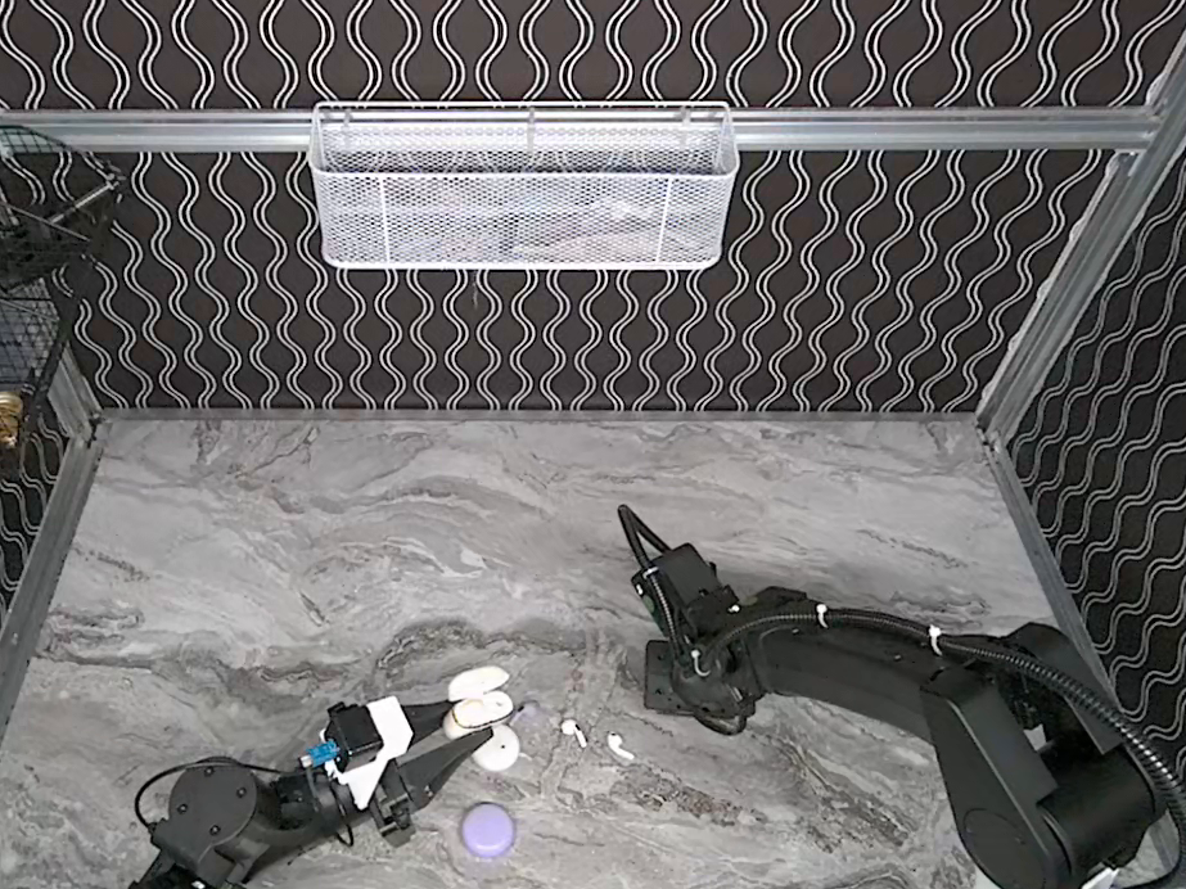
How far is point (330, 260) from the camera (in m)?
0.935
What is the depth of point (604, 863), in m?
0.880
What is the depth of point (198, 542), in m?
1.107
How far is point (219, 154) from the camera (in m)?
1.003
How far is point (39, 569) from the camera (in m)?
1.135
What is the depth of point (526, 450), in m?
1.197
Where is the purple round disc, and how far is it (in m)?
(487, 829), 0.885 m
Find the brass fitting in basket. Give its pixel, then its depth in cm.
(3, 407), 82.6 cm
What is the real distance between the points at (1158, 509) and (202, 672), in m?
0.984
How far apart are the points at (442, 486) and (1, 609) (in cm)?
52.4
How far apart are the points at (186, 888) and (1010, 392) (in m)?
1.105
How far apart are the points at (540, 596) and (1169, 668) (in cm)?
62.3
